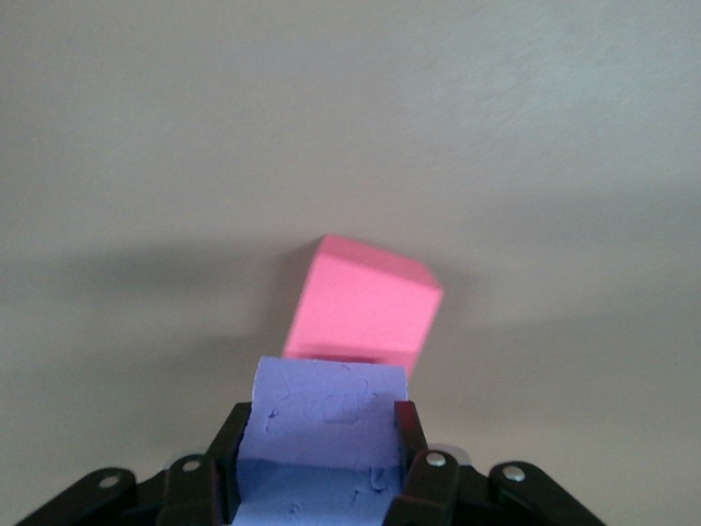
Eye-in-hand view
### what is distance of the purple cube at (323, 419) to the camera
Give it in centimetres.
roughly 14.3 centimetres

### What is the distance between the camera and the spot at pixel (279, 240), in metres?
roughly 0.252 metres

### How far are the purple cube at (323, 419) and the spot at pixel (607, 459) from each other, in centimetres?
roughly 23.6 centimetres

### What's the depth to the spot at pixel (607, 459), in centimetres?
roughly 27.8 centimetres

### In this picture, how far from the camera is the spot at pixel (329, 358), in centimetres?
roughly 20.0 centimetres

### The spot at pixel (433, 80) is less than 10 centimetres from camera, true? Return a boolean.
false

